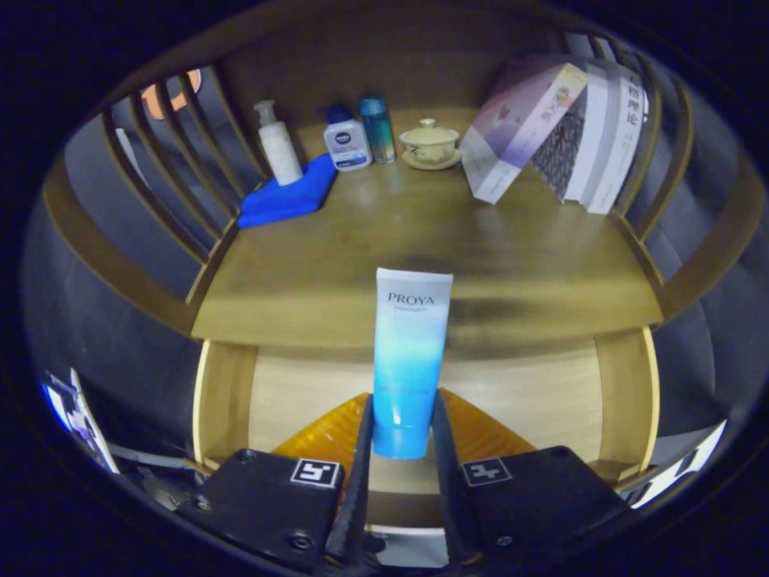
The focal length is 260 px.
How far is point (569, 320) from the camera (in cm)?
18.6
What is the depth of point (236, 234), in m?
0.308
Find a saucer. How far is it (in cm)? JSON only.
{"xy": [432, 165], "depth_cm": 31.7}
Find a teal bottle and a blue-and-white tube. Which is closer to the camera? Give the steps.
Teal bottle: at (377, 127), depth ≈ 30.0 cm
Blue-and-white tube: at (408, 361), depth ≈ 11.6 cm
Comparison: 11.6 < 30.0
Answer: blue-and-white tube
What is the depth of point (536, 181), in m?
0.299
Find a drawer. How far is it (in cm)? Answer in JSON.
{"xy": [536, 393], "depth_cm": 25.1}
